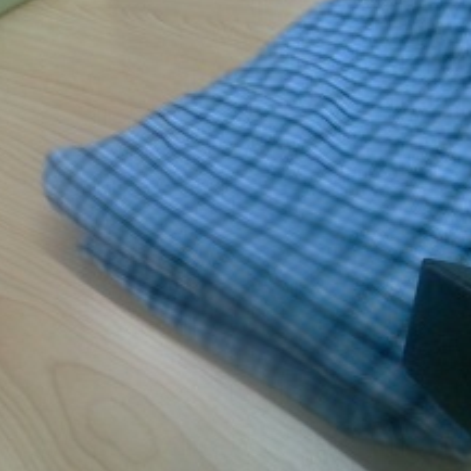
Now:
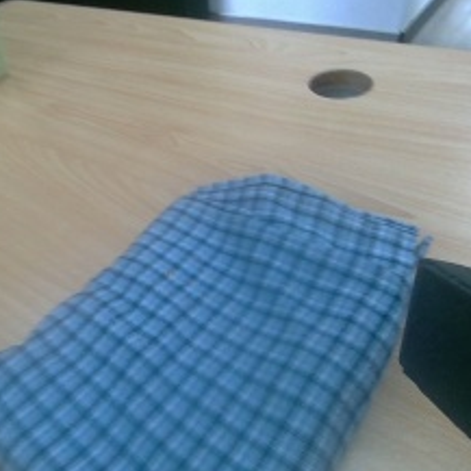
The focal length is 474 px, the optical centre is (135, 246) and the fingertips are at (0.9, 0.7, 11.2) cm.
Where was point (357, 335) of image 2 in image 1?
out of view
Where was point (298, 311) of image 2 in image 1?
out of view
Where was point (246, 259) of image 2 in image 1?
[424, 34]
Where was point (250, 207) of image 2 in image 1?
out of view
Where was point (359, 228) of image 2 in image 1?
out of view
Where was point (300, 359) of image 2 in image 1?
out of view
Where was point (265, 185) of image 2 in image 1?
out of view
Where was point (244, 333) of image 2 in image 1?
[434, 102]
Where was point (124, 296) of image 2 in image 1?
[260, 84]
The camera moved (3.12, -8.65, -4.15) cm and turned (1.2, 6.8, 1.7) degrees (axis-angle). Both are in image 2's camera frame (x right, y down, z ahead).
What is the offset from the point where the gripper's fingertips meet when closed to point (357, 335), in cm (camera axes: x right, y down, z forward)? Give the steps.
Same point in image 1: out of view, so can't triangulate
Estimated depth ≈ 19.1 cm
Right of the camera = (x − centre x) × depth ÷ focal length = (357 − 135) × 19.1 ÷ 474 = 8.9 cm
Down from the camera = (y − centre y) × depth ÷ focal length = (335 − 246) × 19.1 ÷ 474 = 3.6 cm
Offset = (right, down, depth) − fingertips = (8.9, 3.6, 19.1) − (0.9, 0.7, 11.2) = (8.0, 2.9, 7.9) cm
If I closed now, would that point be between the fingertips? no
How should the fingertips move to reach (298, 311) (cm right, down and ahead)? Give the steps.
Same point in image 1: out of view, so can't triangulate
Estimated depth ≈ 20.5 cm
Right of the camera = (x − centre x) × depth ÷ focal length = (298 − 135) × 20.5 ÷ 474 = 7.0 cm
Down from the camera = (y − centre y) × depth ÷ focal length = (311 − 246) × 20.5 ÷ 474 = 2.8 cm
Offset = (right, down, depth) − fingertips = (7.0, 2.8, 20.5) − (0.9, 0.7, 11.2) = (6.1, 2.1, 9.3) cm
If I closed now, would that point be between the fingertips? no
